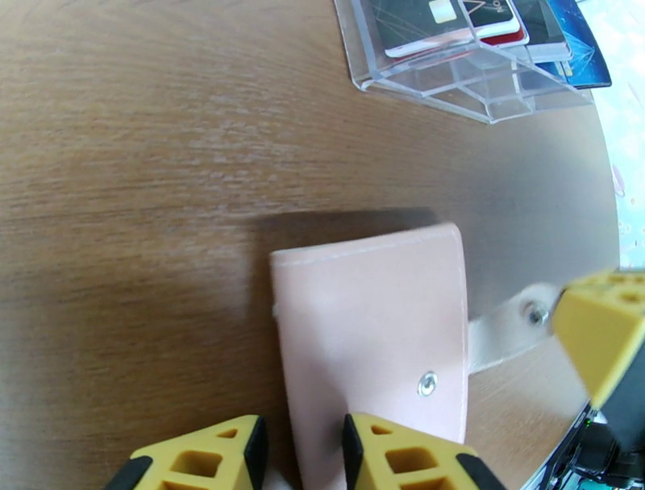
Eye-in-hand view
<question>What's the z-distance of pixel column 185, row 452 from the camera? [millimetres] Tell me briefly.</question>
<answer>Somewhere near 65 millimeters.</answer>
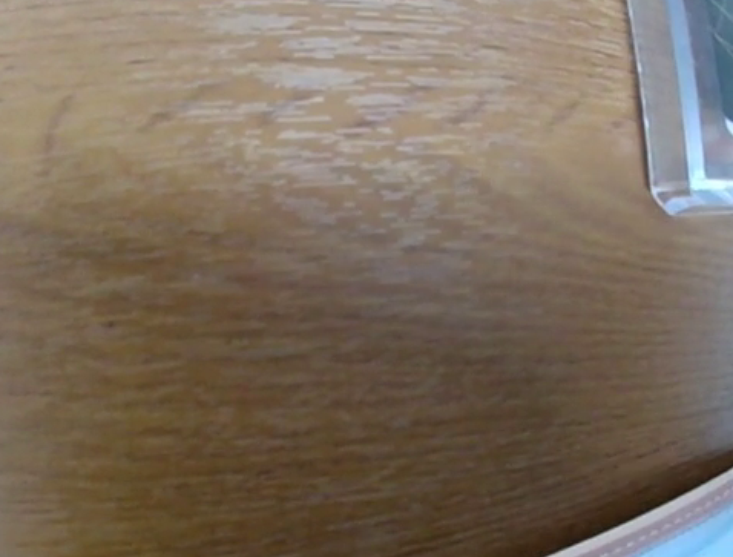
<question>What's the z-distance of pixel column 6, row 37 from the camera? [millimetres] Tell me briefly.</question>
<answer>Somewhere near 70 millimeters.</answer>
